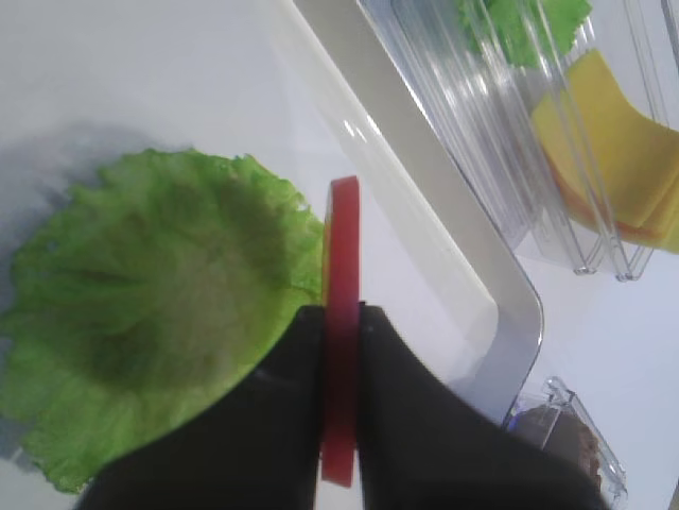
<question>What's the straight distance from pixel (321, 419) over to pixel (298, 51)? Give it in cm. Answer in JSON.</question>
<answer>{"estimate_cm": 16.0}</answer>
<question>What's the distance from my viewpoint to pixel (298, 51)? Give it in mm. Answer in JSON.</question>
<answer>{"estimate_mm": 216}</answer>
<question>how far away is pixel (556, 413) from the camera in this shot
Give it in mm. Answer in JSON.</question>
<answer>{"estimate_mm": 273}</answer>
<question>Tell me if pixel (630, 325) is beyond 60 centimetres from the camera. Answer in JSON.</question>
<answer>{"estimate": false}</answer>
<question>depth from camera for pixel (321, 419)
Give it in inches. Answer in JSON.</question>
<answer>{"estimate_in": 4.1}</answer>
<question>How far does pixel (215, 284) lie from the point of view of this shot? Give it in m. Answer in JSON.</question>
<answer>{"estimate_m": 0.176}</answer>
